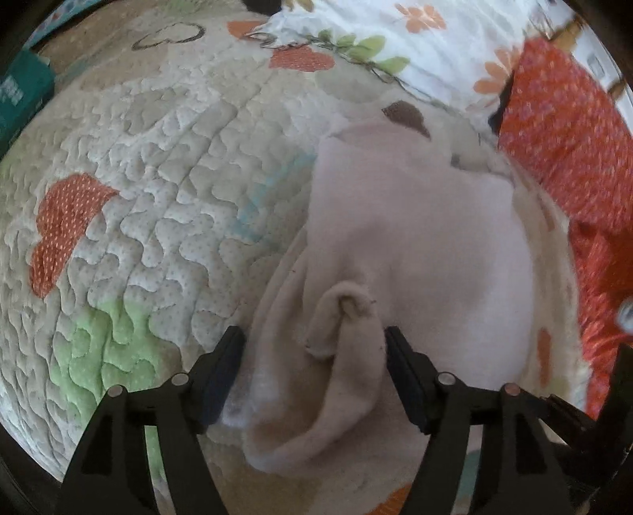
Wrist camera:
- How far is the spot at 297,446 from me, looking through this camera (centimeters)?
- Roughly 8.4 cm.
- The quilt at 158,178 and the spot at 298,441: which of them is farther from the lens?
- The quilt at 158,178.
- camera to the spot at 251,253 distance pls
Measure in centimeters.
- Roughly 13.9 cm.
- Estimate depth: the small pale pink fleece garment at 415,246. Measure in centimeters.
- Roughly 14.2 cm.
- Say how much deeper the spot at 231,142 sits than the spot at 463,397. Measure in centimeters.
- Roughly 10.0 cm.
